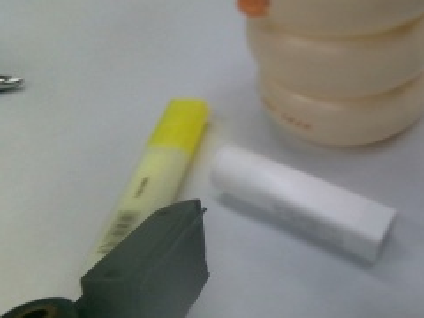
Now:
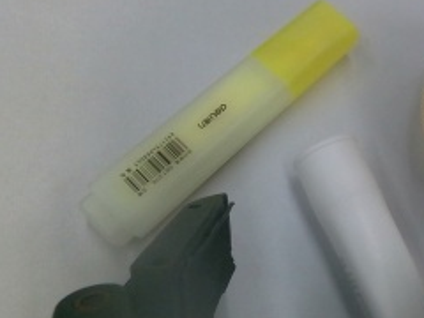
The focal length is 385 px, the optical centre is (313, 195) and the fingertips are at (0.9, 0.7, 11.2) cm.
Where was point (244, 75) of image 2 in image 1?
[149, 156]
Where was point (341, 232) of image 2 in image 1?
[264, 189]
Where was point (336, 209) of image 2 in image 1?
[249, 180]
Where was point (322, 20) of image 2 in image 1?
[179, 108]
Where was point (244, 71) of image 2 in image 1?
[148, 155]
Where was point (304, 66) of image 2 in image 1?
[184, 133]
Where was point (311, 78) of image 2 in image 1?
[193, 138]
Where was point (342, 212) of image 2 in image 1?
[257, 179]
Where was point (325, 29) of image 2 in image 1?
[184, 110]
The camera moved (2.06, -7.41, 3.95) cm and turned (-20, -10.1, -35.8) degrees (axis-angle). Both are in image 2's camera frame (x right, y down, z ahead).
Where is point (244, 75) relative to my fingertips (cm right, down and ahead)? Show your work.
Same point in image 1: (149, 156)
Lens distortion: small
Without the rotation = (149, 156) rotated by (20, 10.1, 35.8) degrees = (304, -57)
Shift in y = -57 - 75 = -132 px
Pixels from centre = -57 - 195 = -252 px
Depth = (focal length · move down - pixels from centre · move ahead) / shift = (385 · (-7.41) - (-252) · 3.95) / (-132) = (-2852.85 - (-995.4)) / (-132) = -1857.45 / (-132) = 14.1 cm
Right of the camera = (x - centre x) · depth / focal length = (244 - 313) · 14.1 / 385 = -2.5 cm
Down from the camera = (y - centre y) · depth / focal length = (75 - 195) · 14.1 / 385 = -4.4 cm
Offset = (right, down, depth) - fingertips = (-2.5, -4.4, 14.1) - (0.9, 0.7, 11.2) = (-3.4, -5.1, 2.9) cm
Between the fingers? no
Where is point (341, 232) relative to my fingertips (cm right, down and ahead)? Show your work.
Same point in image 1: (264, 189)
Lens distortion: small
Without the rotation = (264, 189) rotated by (20, 10.1, 35.8) degrees = (384, 48)
Shift in y = 48 - 232 = -184 px
Pixels from centre = 48 - 195 = -147 px
Depth = (focal length · move down - pixels from centre · move ahead) / shift = (385 · (-7.41) - (-147) · 3.95) / (-184) = (-2852.85 - (-580.65)) / (-184) = -2272.2 / (-184) = 12.3 cm
Right of the camera = (x - centre x) · depth / focal length = (341 - 313) · 12.3 / 385 = 0.9 cm
Down from the camera = (y - centre y) · depth / focal length = (232 - 195) · 12.3 / 385 = 1.2 cm
Offset = (right, down, depth) - fingertips = (0.9, 1.2, 12.3) - (0.9, 0.7, 11.2) = (0.0, 0.5, 1.1) cm
Between the fingers? maybe
